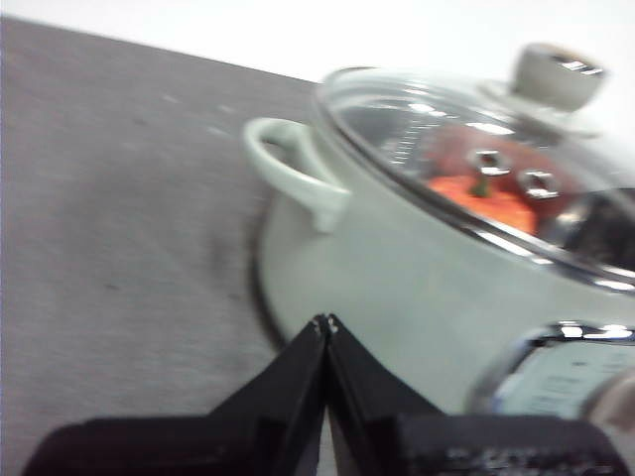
Prompt: Give a pixel on the steamer, and its distance along the optical axis in inches.
Response: x=398, y=288, 7.8 inches

